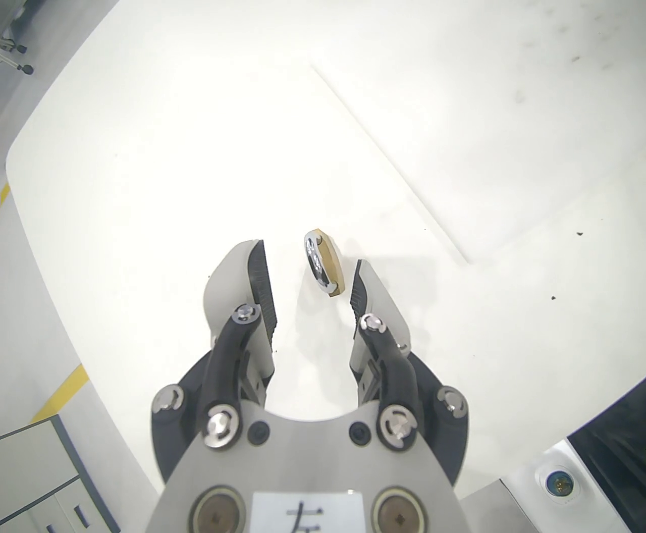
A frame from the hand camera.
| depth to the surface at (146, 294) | 8.8in |
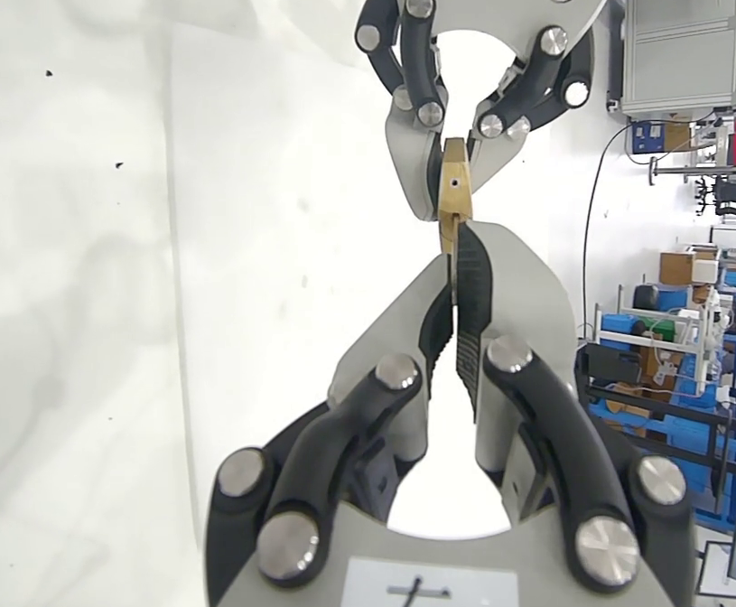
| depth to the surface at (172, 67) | 8.6in |
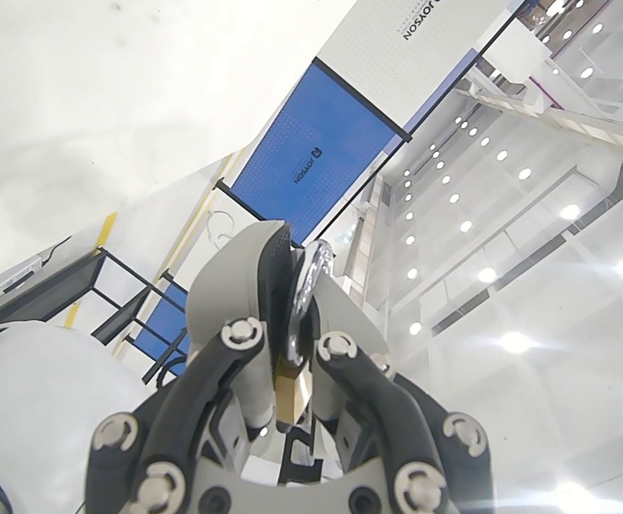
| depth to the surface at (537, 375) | 292.4in |
